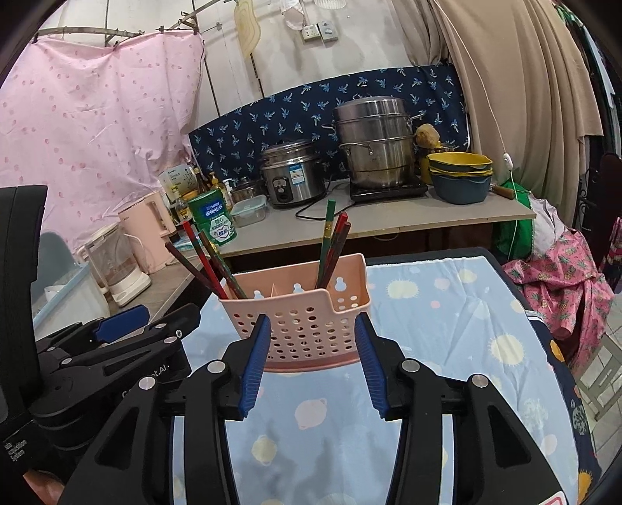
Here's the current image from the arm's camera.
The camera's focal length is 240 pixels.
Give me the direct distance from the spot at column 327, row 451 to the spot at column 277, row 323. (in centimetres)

Approx. 17.5 centimetres.

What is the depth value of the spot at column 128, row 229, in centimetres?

Approx. 60.4 centimetres.

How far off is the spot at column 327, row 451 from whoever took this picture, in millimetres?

Approx. 218 millimetres.

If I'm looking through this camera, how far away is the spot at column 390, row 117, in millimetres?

Approx. 652 millimetres.

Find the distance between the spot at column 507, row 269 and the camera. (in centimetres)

Approx. 68.0 centimetres.

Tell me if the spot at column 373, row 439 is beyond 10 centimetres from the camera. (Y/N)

Y.

